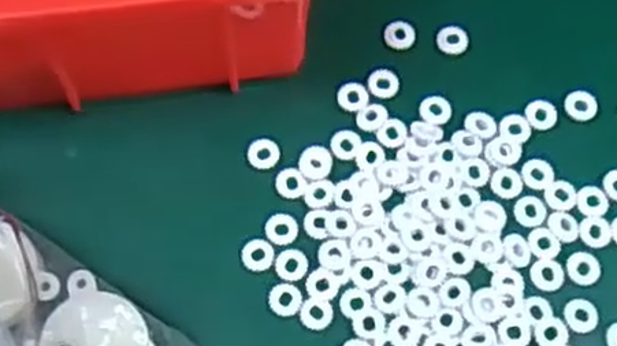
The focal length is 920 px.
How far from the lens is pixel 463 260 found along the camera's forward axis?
301mm

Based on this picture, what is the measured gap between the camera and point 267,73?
31.9cm

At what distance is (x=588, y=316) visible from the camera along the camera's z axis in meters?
0.30

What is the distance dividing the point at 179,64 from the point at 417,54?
86mm

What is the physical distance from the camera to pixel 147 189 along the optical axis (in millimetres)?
315

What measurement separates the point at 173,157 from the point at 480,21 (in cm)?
11.9

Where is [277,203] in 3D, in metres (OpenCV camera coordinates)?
(-0.011, 0.010, 0.308)

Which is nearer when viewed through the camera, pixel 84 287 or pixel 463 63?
pixel 84 287

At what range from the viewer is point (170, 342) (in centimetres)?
27.3

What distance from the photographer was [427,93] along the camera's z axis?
32.2 cm

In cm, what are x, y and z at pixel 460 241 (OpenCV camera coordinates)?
(4.9, 2.2, 30.3)

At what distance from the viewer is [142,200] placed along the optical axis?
31.4 cm

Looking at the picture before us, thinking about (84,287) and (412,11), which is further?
(412,11)

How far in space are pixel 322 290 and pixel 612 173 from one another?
0.10 metres

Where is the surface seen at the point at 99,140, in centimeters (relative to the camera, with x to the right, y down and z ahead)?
(-7.4, -1.2, 32.1)

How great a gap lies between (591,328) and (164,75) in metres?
0.16

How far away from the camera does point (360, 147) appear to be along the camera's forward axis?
0.31m

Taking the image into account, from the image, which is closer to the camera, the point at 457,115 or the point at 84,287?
the point at 84,287

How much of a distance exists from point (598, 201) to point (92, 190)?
0.559ft

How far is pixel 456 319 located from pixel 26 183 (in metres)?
0.15

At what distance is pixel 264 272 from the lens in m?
0.30
